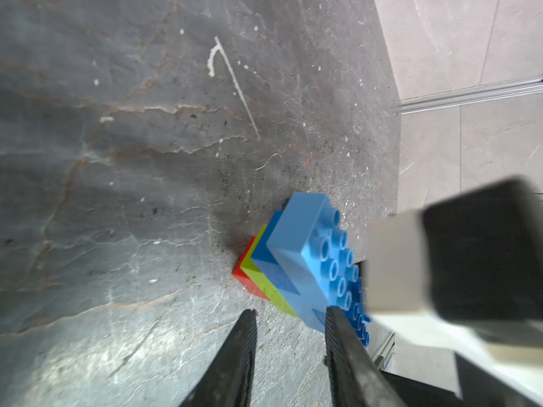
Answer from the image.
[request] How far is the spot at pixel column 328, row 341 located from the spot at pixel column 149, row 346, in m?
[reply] The distance from the spot at pixel column 328, row 341 to the spot at pixel column 149, row 346 is 0.091 m.
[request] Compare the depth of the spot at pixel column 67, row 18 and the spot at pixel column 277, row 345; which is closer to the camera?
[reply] Comparing how far the spot at pixel column 67, row 18 and the spot at pixel column 277, row 345 are from the camera, the nearer is the spot at pixel column 67, row 18.
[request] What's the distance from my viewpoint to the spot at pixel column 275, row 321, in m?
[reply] The spot at pixel column 275, row 321 is at a depth of 0.208 m.
